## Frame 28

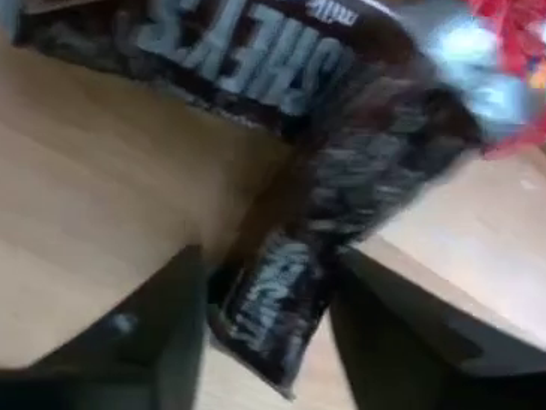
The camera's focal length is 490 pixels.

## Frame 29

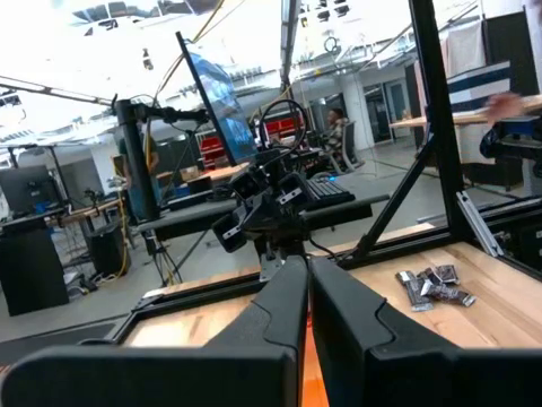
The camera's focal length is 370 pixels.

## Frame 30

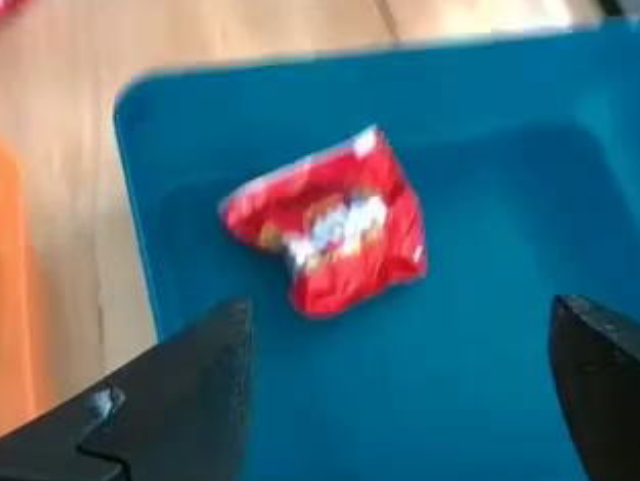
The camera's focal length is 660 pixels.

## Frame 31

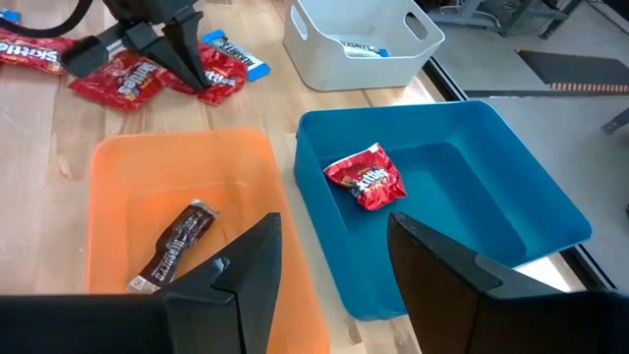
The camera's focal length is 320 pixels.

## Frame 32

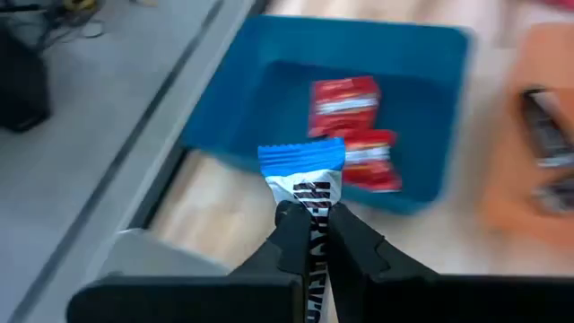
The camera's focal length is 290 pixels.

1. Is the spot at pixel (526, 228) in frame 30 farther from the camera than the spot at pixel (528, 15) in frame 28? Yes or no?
Yes.
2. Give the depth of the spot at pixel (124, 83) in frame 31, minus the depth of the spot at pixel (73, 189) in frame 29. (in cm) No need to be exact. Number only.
-453
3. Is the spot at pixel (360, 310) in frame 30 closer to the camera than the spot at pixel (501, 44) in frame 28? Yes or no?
No.
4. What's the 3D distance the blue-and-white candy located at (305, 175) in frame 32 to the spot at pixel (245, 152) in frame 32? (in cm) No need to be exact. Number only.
26
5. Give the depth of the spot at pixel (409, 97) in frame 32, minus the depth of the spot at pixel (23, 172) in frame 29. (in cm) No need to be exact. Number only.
-393
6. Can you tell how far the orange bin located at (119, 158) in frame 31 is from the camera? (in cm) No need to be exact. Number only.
24
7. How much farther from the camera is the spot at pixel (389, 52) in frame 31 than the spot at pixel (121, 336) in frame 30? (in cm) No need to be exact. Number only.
25
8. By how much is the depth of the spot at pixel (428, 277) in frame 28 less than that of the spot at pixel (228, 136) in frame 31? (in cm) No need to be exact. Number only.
14
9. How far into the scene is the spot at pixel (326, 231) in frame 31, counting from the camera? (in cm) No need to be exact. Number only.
27
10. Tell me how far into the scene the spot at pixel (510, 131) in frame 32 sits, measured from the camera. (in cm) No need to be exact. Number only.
29
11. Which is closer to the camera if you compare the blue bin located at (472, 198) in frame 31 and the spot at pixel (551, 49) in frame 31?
blue bin located at (472, 198) in frame 31
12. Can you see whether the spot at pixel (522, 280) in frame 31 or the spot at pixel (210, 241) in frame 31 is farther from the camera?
spot at pixel (210, 241) in frame 31
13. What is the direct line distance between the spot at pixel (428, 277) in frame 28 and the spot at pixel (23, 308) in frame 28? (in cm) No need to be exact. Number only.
10
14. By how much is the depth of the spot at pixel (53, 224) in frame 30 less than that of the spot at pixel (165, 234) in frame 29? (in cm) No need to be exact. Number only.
94
